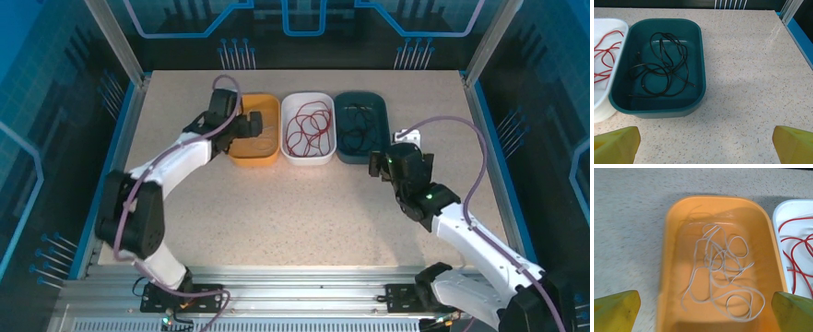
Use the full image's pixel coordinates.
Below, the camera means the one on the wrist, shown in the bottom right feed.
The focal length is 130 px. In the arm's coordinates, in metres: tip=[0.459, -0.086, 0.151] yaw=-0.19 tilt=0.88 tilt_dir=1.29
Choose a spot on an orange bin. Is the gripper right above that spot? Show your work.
Orange bin: at (664, 270)
Spot straight below the gripper: (696, 302)
Error right in the picture: about -0.045 m
Error up in the picture: about 0.036 m
Picture right, in the arm's axes = (cos(yaw), sin(yaw)) = (cos(-0.19), sin(-0.19)) = (0.982, -0.189)
Picture up, in the arm's axes = (-sin(yaw), cos(yaw)) = (0.189, 0.982)
Move = error right * picture right + error up * picture up = -0.045 * (0.982, -0.189) + 0.036 * (0.189, 0.982) = (-0.037, 0.044) m
New position = tip + move = (0.459, -0.086) + (-0.037, 0.044) = (0.422, -0.042) m
Distance to move = sqrt((-0.037)^2 + 0.044^2) = 0.057 m
Lined up (within 0.02 m)? 0.057 >= 0.02, so no
